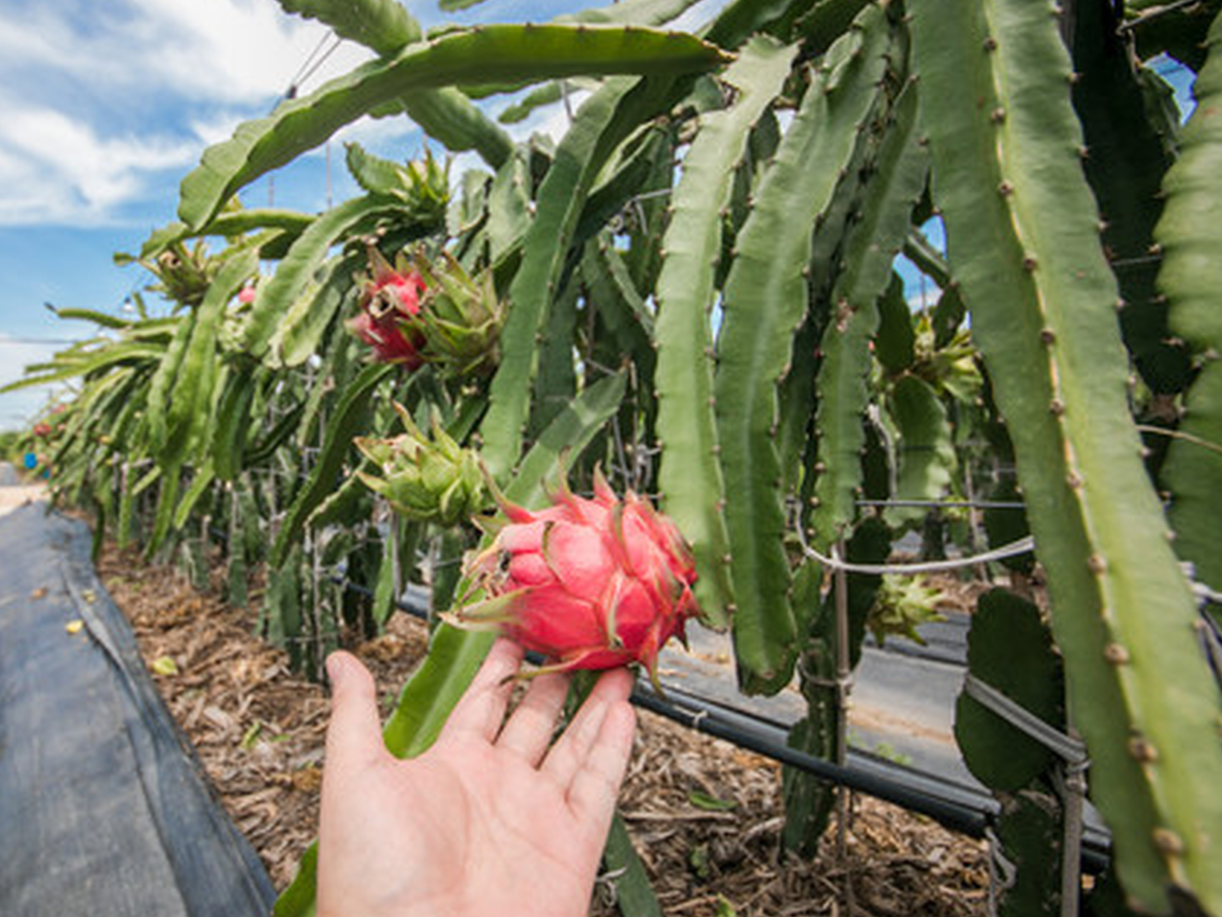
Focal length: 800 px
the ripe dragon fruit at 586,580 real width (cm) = 9.7
